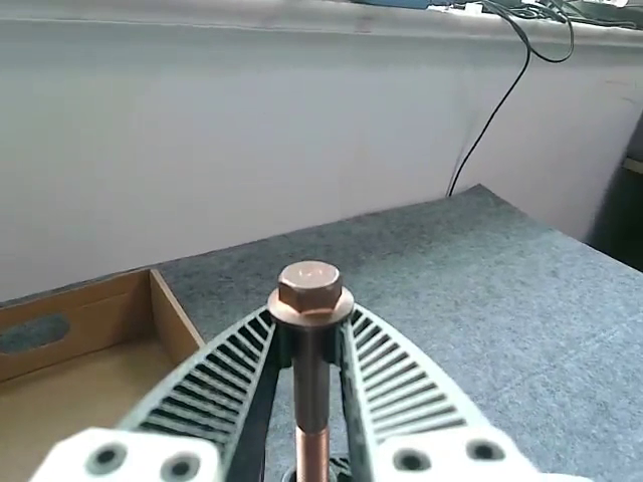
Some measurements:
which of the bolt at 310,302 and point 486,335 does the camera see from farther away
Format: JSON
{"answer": "point 486,335"}
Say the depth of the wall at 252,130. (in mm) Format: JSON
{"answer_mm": 476}
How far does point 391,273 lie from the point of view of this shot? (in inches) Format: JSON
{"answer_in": 20}
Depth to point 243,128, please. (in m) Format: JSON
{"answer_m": 0.47}
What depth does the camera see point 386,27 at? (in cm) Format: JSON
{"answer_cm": 48}
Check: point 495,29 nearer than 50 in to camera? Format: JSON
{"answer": true}
